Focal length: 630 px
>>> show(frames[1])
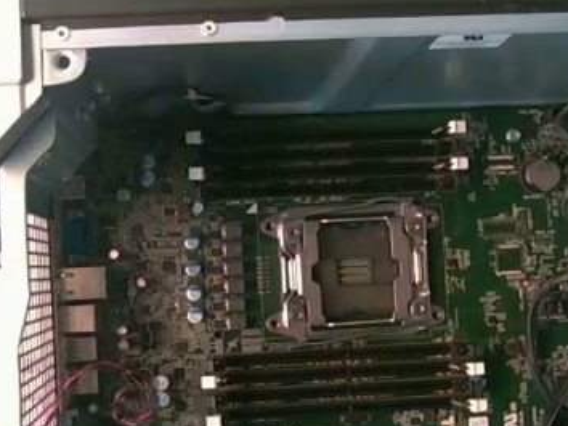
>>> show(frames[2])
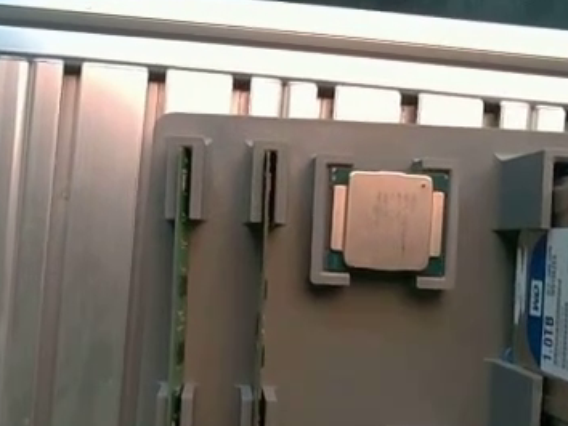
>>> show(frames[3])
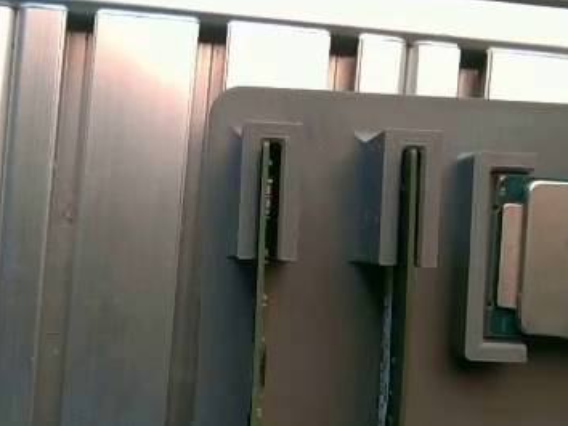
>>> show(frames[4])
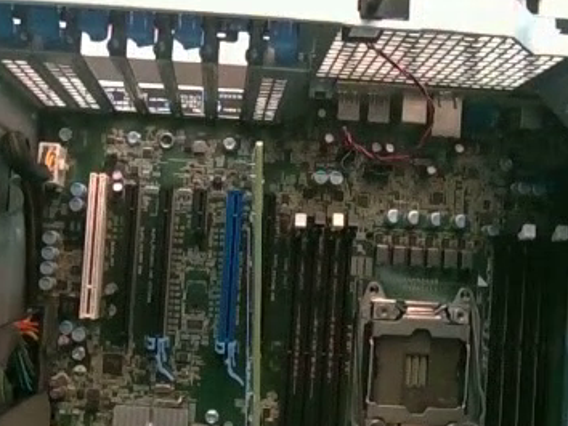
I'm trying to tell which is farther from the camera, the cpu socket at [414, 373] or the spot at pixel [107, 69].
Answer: The cpu socket at [414, 373].
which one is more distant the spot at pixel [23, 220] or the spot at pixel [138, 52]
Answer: The spot at pixel [23, 220].
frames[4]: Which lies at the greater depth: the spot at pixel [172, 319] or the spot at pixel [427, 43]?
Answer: The spot at pixel [172, 319].
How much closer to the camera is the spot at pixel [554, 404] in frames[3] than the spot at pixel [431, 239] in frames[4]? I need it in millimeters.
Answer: 207 mm.
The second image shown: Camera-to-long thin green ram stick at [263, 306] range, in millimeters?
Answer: 275 mm.
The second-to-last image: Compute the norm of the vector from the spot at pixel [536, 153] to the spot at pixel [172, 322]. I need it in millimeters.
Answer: 119 mm.
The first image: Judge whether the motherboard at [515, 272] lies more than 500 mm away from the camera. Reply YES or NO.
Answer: NO.
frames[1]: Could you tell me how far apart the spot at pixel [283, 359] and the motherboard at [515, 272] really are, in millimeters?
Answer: 145 mm.
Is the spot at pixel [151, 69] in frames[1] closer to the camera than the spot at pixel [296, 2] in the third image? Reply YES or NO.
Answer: NO.
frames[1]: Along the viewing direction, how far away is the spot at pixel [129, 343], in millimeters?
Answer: 343 mm.
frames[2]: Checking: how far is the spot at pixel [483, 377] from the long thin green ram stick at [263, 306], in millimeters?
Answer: 111 mm.
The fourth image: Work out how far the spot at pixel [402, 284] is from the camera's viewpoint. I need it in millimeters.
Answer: 393 mm.
